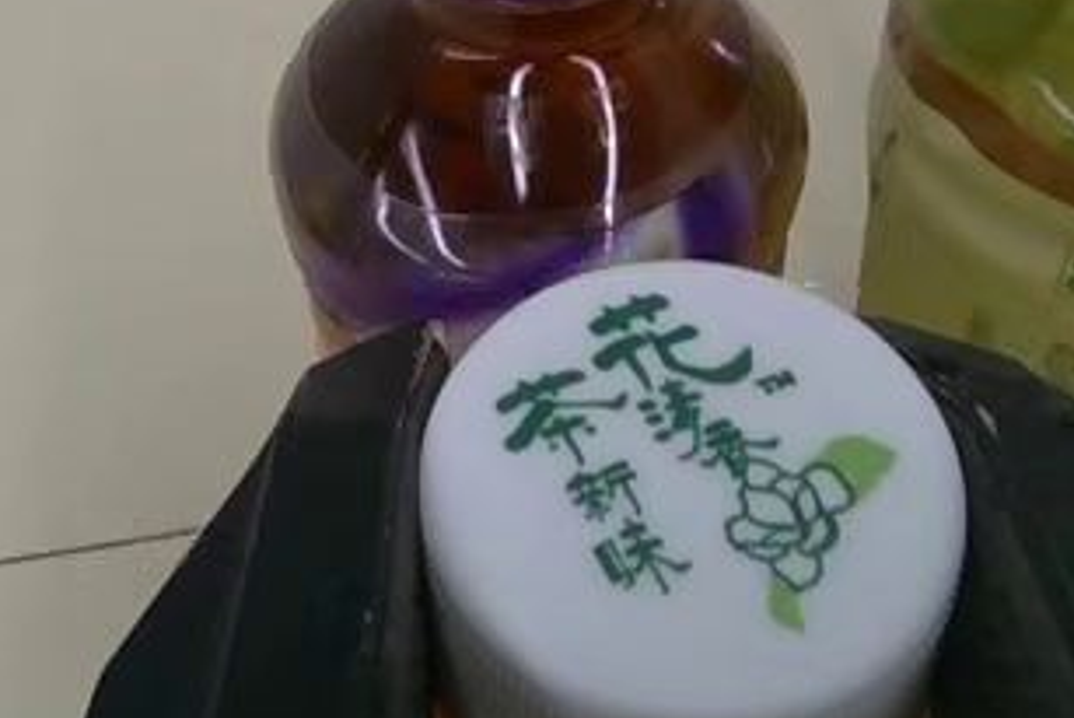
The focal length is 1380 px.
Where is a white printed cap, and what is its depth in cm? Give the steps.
Location: (690, 527)
Edges: (428, 565), (963, 565)
Apparent size = 963 - 428 = 535 px
True size ~ 2.8 cm
Depth = focal length * true size / apparent size = 1380 * 2.8 / 535 = 7.2 cm
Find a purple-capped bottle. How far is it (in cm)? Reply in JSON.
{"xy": [526, 61], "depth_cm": 13.6}
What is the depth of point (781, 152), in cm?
15.0
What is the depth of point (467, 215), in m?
0.138
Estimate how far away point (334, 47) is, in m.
0.152
